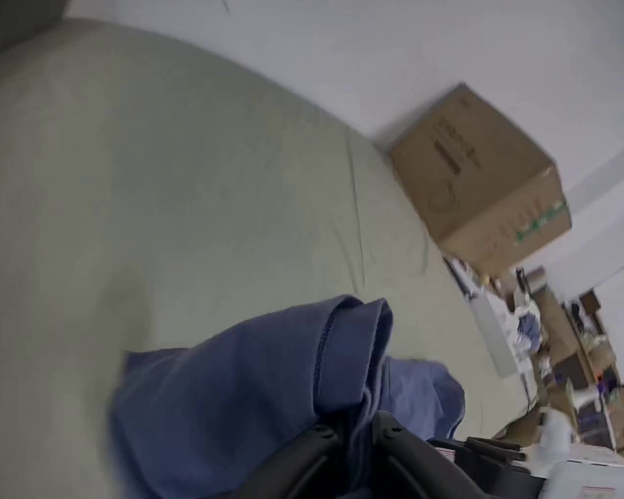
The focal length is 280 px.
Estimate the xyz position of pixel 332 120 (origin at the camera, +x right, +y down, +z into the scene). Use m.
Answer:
(0.068, -0.532, 1.066)

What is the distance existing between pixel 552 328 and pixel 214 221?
1849 mm

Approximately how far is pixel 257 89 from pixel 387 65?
0.510m

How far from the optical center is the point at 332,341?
0.324ft

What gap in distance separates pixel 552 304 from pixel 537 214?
1027 millimetres

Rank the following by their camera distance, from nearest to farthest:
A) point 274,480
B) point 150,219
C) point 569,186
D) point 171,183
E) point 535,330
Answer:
point 274,480
point 150,219
point 171,183
point 535,330
point 569,186

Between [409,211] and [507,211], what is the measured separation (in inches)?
13.33

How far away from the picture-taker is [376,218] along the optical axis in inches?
27.35

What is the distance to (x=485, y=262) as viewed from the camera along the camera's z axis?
3.204 ft

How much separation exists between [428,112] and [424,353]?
1.056 m

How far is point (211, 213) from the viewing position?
373mm

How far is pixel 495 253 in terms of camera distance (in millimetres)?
932

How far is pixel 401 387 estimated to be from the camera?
34.3 centimetres

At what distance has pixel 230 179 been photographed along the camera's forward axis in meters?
0.440

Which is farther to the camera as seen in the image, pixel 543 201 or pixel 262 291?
pixel 543 201

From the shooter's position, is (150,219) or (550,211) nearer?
(150,219)

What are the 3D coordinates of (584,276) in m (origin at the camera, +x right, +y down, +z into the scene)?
(2.679, 0.146, 1.812)

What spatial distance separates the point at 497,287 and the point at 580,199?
55.60 inches

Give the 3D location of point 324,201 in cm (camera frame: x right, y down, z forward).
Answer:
(2.5, -10.0, 57.9)

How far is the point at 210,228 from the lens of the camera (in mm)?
354

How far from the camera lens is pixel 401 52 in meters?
0.866

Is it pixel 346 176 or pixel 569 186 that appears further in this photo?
pixel 569 186

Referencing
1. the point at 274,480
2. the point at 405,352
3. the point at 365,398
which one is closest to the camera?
the point at 274,480
